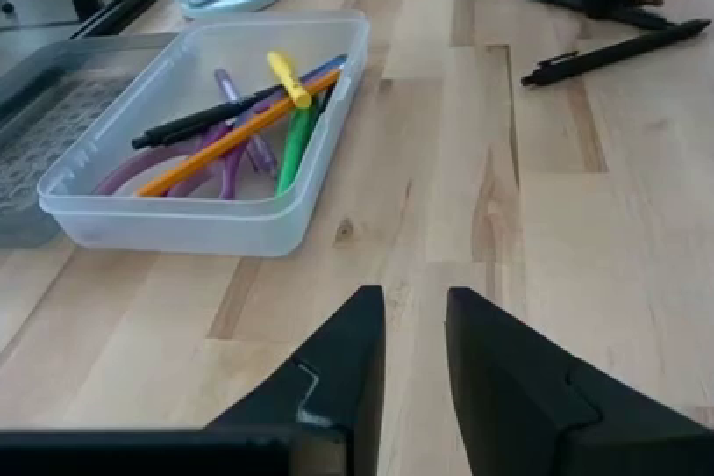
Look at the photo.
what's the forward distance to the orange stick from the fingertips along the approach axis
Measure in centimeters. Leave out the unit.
18.5

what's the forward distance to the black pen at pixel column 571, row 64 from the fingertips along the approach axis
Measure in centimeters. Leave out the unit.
27.2

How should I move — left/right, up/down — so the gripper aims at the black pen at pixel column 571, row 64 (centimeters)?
right by 12.0 / up by 2.0

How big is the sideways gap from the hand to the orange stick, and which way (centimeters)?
left by 9.6

